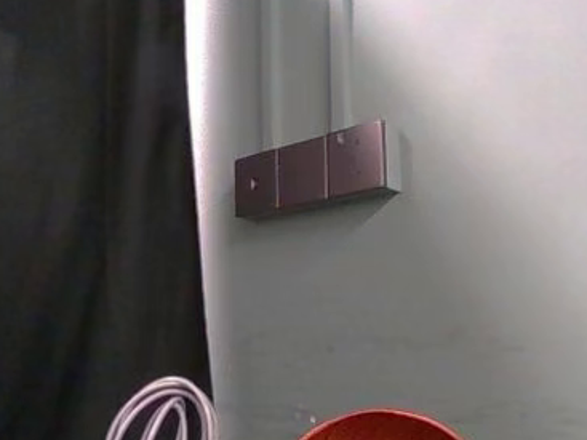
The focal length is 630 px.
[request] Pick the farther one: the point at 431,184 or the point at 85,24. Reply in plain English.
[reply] the point at 85,24
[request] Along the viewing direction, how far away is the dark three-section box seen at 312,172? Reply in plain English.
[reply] Its depth is about 84.9 cm.
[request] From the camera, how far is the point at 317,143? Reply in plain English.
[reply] 85.0 cm or so.
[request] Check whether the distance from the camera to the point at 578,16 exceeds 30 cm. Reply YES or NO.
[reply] YES.
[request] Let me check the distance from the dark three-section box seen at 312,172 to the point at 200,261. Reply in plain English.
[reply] I get 22.2 cm.
